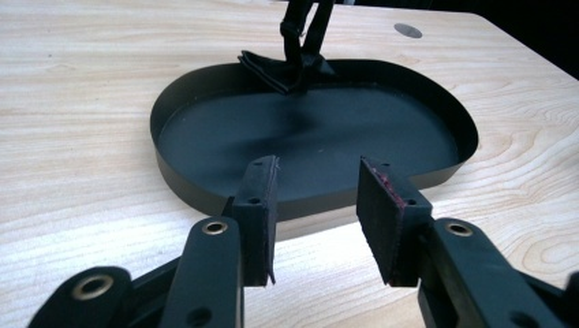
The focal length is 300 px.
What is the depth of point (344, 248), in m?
0.210
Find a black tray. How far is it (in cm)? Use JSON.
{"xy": [378, 112], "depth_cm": 31.8}
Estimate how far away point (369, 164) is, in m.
0.097
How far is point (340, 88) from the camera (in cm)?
33.4
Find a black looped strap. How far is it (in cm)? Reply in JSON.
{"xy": [284, 74], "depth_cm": 24.2}
